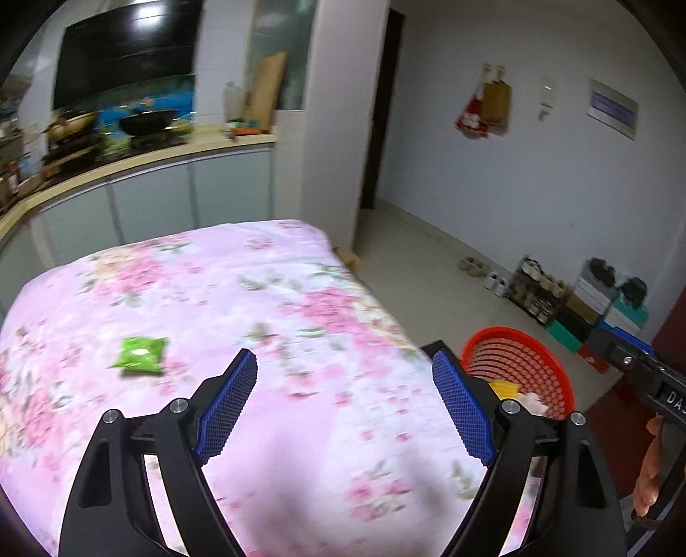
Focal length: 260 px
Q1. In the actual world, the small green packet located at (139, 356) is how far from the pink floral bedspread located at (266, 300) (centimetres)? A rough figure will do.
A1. 17cm

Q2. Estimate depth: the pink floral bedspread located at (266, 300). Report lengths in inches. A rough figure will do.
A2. 13in

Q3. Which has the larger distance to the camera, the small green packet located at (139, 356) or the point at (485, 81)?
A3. the point at (485, 81)

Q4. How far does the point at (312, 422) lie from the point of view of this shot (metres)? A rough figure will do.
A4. 0.21m

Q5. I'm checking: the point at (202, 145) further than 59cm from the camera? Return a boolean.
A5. true

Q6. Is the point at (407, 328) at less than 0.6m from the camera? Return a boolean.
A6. false

